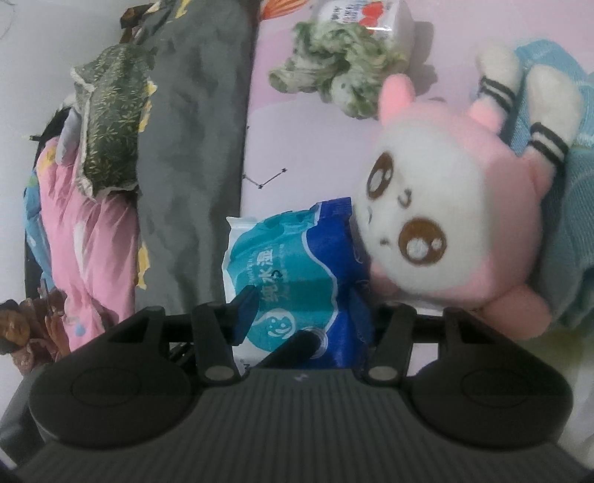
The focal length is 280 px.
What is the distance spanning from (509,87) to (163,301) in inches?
12.78

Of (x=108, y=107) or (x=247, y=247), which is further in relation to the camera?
(x=108, y=107)

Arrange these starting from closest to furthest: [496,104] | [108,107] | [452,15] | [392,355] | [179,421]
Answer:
[179,421], [392,355], [496,104], [452,15], [108,107]

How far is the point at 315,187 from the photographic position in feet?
0.685

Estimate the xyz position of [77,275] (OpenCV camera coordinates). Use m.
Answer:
(-0.443, 0.092, 0.409)

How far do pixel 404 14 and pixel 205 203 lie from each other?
225 mm

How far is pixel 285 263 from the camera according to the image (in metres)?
0.136

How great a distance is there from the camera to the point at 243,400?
0.049 m

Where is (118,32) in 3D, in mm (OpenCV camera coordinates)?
(-1692, -1819, 1636)

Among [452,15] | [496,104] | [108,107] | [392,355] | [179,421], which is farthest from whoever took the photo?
[108,107]

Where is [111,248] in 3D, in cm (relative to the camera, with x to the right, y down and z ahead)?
(-27.2, 2.7, 32.8)

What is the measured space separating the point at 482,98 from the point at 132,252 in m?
0.414

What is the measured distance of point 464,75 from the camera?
146mm

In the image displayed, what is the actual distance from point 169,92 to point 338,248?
24.9cm

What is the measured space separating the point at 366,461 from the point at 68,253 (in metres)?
0.603

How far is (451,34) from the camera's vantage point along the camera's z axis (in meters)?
0.148

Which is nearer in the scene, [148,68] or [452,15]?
[452,15]

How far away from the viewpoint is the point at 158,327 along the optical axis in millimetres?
73

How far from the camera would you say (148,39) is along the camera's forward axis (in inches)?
21.04

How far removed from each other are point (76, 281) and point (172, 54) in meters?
0.472

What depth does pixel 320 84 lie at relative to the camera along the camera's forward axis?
176 mm

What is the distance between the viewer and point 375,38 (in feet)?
0.438
